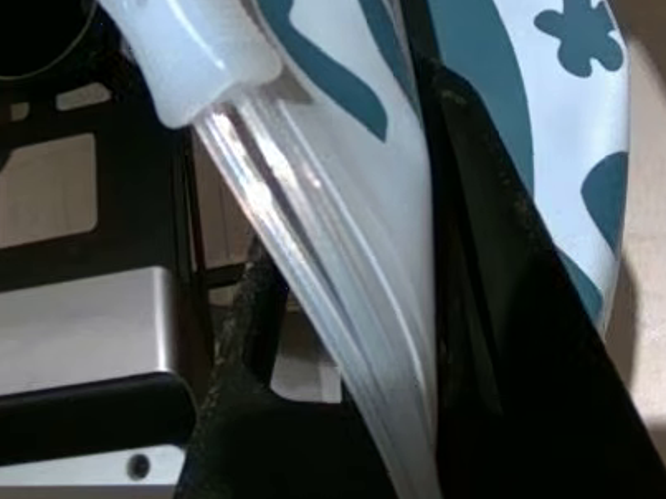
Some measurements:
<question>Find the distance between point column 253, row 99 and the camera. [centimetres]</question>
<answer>6.8 cm or so.</answer>
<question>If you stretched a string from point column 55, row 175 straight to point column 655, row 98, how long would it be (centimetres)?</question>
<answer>My estimate is 35.2 cm.</answer>
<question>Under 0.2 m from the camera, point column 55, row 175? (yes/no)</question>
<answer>No.</answer>
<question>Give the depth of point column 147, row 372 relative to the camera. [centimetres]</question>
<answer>Roughly 51.3 cm from the viewpoint.</answer>
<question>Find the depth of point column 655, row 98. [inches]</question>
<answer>Looks like 12.9 in.</answer>
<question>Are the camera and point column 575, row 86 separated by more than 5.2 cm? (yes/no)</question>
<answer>Yes.</answer>
